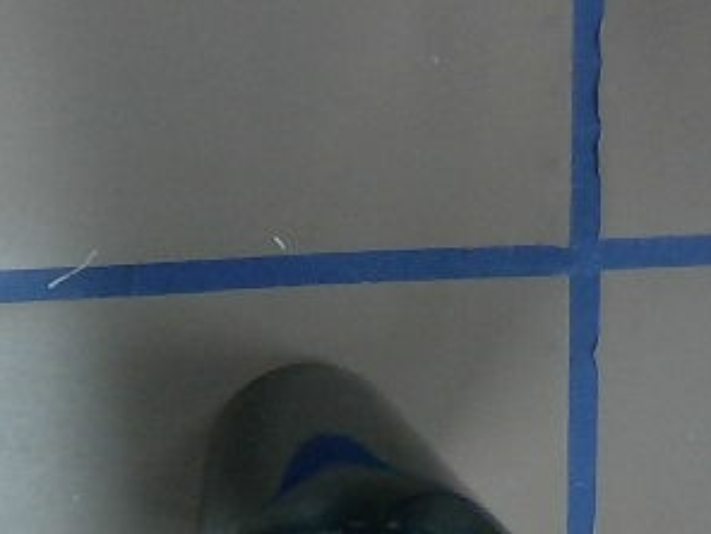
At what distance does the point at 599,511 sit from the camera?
36.9cm

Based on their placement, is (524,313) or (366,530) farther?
(524,313)

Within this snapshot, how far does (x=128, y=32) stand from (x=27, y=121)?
4.0cm

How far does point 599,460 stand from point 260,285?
0.415 ft

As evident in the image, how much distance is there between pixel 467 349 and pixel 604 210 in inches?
2.43

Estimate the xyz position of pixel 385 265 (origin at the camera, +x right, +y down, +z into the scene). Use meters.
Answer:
(0.009, 0.000, 0.353)

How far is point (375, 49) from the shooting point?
34.7 centimetres

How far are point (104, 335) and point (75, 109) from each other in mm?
69

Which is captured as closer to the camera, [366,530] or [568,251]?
[366,530]

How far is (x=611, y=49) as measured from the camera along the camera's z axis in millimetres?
356

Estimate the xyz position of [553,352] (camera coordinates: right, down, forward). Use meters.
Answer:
(0.064, 0.028, 0.362)

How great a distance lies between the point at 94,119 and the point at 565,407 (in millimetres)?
175

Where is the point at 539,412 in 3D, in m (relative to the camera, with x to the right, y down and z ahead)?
(0.060, 0.048, 0.364)

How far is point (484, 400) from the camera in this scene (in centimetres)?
36.1

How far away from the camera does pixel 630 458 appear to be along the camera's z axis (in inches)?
14.52

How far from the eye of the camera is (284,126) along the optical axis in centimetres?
34.6

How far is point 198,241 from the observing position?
0.346 meters

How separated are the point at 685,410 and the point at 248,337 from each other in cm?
14.7

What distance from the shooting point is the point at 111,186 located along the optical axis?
1.120 feet

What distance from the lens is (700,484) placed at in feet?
1.223
